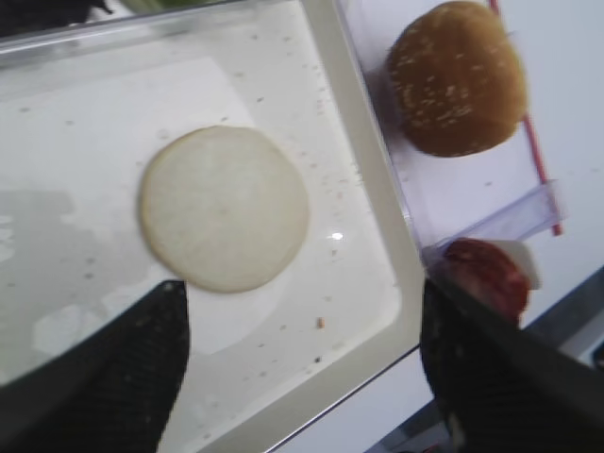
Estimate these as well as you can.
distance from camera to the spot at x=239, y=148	11 inches
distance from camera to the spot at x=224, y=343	11 inches
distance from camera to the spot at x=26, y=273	9 inches
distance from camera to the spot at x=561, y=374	3 inches
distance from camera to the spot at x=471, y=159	15 inches
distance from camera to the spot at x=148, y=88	10 inches
